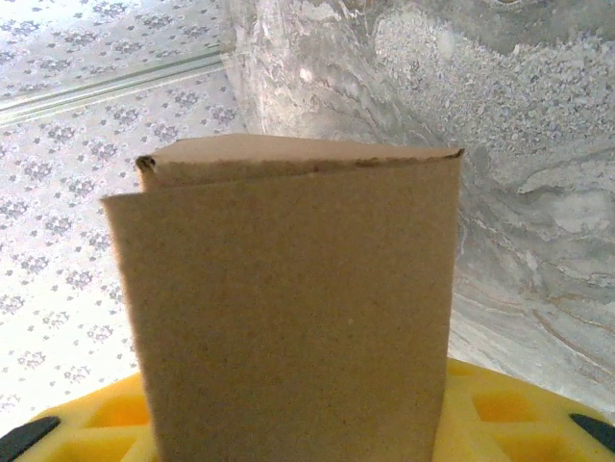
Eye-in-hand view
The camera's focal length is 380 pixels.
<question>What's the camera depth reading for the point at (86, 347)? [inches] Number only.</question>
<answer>29.3</answer>
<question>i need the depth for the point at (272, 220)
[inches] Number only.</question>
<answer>1.9</answer>
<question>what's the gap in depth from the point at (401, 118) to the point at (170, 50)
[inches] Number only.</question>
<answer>20.8</answer>
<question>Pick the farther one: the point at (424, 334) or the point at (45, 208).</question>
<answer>point at (45, 208)</answer>
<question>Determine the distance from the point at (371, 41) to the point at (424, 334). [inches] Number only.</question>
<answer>8.4</answer>
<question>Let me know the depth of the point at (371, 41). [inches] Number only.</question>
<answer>8.9</answer>
